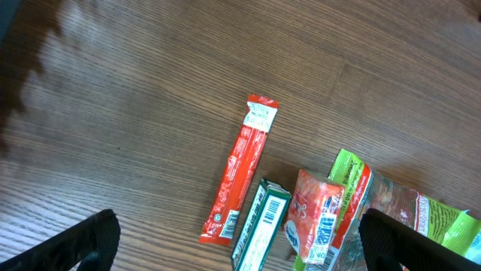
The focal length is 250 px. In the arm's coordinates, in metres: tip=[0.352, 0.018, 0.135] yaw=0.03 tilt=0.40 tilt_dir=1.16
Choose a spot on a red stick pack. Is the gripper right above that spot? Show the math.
Red stick pack: at (243, 160)
Where the gripper would land: (213, 155)
Offset right in the image ≈ 0.028 m
Offset up in the image ≈ -0.004 m
Image right, in the arm's axes = (cos(yaw), sin(yaw)) = (cos(0.03), sin(0.03)) = (1.000, 0.030)
Image up, in the arm's axes = (-sin(yaw), cos(yaw)) = (-0.030, 1.000)
Move = offset right × image right + offset up × image up = 0.028 × (1.000, 0.030) + (-0.004) × (-0.030, 1.000) = (0.028, -0.003) m
Goal = tip + move = (0.352, 0.018) + (0.028, -0.003) = (0.380, 0.015) m
Length of the move = √(0.028² + (-0.003)²) = 0.028 m
Lined up (within 0.02 m)? 0.028 ≥ 0.02, so no
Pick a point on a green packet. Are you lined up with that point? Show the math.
Green packet: at (269, 205)
Where the gripper would land: (213, 155)
Offset right in the image ≈ 0.048 m
Offset up in the image ≈ -0.041 m
Image right, in the arm's axes = (cos(yaw), sin(yaw)) = (cos(0.03), sin(0.03)) = (1.000, 0.030)
Image up, in the arm's axes = (-sin(yaw), cos(yaw)) = (-0.030, 1.000)
Move = offset right × image right + offset up × image up = 0.048 × (1.000, 0.030) + (-0.041) × (-0.030, 1.000) = (0.049, -0.040) m
Goal = tip + move = (0.352, 0.018) + (0.049, -0.040) = (0.401, -0.022) m
Length of the move = √(0.049² + (-0.040)²) = 0.063 m
Lined up (within 0.02 m)? 0.063 ≥ 0.02, so no
